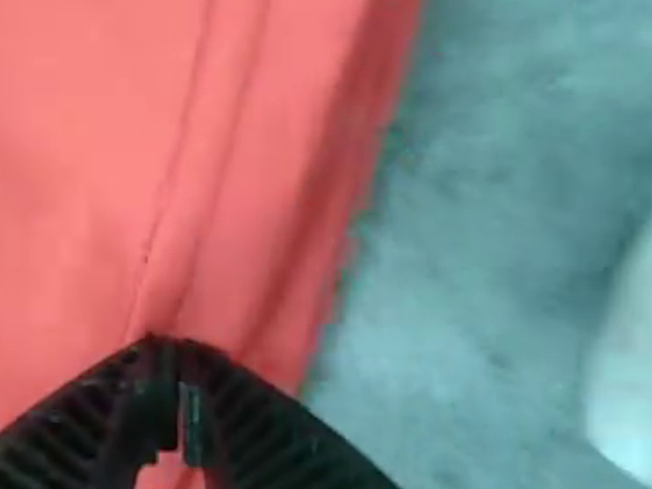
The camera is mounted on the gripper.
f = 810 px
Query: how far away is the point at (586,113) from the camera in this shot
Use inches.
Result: 5.2
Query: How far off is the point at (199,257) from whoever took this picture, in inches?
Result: 5.2
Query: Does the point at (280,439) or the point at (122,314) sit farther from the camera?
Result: point at (122,314)
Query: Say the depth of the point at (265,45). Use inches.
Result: 4.7
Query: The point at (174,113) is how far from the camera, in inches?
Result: 4.9
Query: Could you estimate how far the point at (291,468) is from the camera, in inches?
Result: 4.0
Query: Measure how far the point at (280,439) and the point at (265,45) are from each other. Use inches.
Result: 2.2
